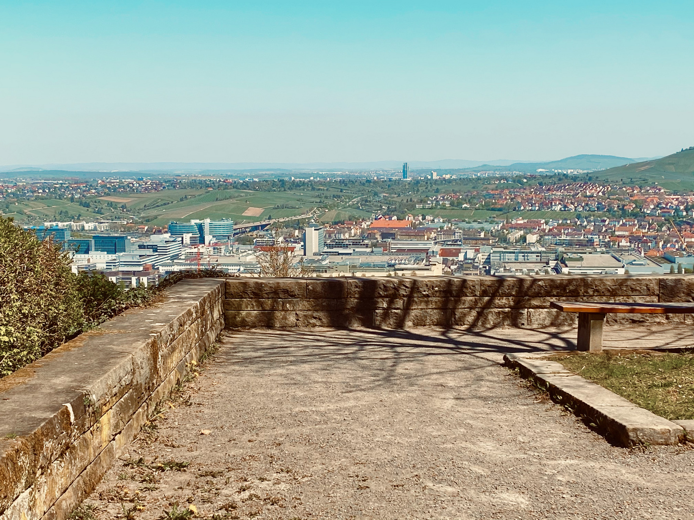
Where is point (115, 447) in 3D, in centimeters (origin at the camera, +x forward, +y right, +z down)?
(379, -130, 105)

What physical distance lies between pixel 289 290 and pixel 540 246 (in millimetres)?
18445

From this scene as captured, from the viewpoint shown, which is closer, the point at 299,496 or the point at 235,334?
the point at 299,496

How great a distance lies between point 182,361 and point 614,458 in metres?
3.46

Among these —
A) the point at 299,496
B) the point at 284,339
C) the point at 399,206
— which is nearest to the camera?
the point at 299,496

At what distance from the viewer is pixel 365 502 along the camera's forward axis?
330 centimetres

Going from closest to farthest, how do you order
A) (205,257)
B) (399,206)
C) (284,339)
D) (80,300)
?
(80,300) < (284,339) < (205,257) < (399,206)

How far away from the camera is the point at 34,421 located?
284 centimetres

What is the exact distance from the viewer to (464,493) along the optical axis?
3395 millimetres

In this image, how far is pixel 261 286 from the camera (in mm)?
8195

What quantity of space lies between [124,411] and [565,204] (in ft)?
167

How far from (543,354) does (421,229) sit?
30066mm

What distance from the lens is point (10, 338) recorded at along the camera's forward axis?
382 centimetres

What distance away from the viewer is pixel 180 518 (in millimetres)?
3100

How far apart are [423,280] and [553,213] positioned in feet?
133

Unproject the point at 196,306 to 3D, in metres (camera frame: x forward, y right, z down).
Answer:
(6.43, -1.43, 0.45)

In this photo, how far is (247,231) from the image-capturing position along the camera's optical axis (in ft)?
118

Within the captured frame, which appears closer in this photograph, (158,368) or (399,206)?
(158,368)

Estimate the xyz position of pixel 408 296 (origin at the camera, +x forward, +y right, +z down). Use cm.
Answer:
(838, 77, 46)

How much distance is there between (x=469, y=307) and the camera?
840 centimetres

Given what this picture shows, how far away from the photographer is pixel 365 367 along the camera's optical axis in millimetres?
6395

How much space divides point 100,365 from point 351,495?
1603 mm
